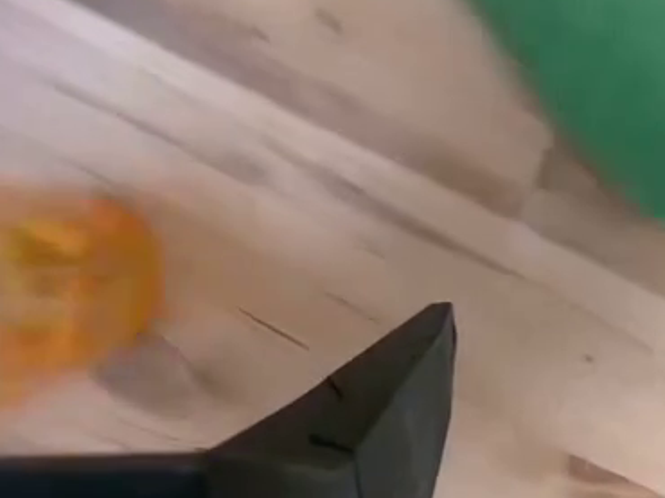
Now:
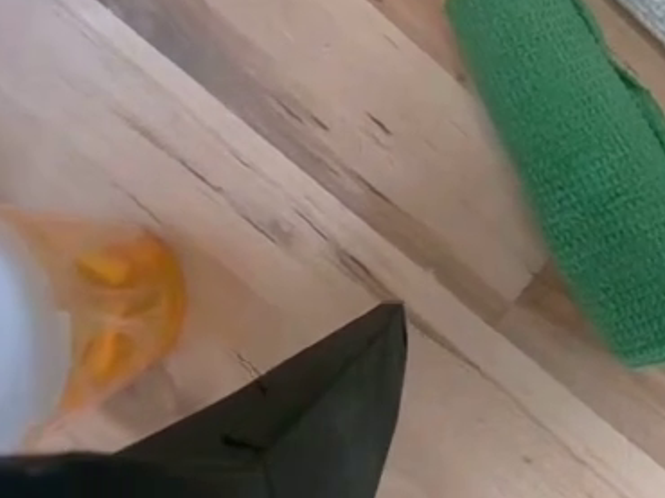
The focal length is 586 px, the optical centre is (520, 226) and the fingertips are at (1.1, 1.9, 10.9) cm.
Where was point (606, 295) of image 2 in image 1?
[629, 155]
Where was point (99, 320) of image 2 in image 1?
[36, 303]
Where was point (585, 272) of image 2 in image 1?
[600, 135]
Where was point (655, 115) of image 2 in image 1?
out of view
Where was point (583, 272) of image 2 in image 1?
[598, 136]
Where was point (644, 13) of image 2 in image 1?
out of view
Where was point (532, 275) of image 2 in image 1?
[543, 153]
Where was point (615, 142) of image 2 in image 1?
out of view
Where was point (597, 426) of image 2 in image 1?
[655, 305]
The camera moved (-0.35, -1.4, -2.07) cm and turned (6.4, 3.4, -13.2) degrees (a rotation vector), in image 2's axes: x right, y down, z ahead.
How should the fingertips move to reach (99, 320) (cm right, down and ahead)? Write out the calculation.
In image 1: (36, 303)
Lens distortion: small
With the camera's turn undone = (36, 303) rotated by (-6.4, -3.4, 13.2) degrees = (-44, 251)
Shift in x = -44 - 99 = -143 px
Pixels from centre = -44 - 520 = -564 px
Depth = (focal length * move right - pixels from centre * move ahead) / shift = (586 * (-0.35) - (-564) * (-2.07)) / (-143) = (-205.1 - 1167.48) / (-143) = -1372.58 / (-143) = 9.6 cm
Right of the camera = (x - centre x) * depth / focal length = (99 - 520) * 9.6 / 586 = -6.9 cm
Down from the camera = (y - centre y) * depth / focal length = (320 - 226) * 9.6 / 586 = 1.5 cm
Offset = (right, down, depth) - fingertips = (-6.9, 1.5, 9.6) - (1.1, 1.9, 10.9) = (-8.0, -0.4, -1.3) cm
Between the fingers? no
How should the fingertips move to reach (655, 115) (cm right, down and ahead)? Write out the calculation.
In image 1: out of view, so can't triangulate
Depth ≈ 14.5 cm
Right of the camera = (x - centre x) * depth / focal length = (655 - 520) * 14.5 / 586 = 3.3 cm
Down from the camera = (y - centre y) * depth / focal length = (115 - 226) * 14.5 / 586 = -2.7 cm
Offset = (right, down, depth) - fingertips = (3.3, -2.7, 14.5) - (1.1, 1.9, 10.9) = (2.2, -4.6, 3.6) cm
Between the fingers? no
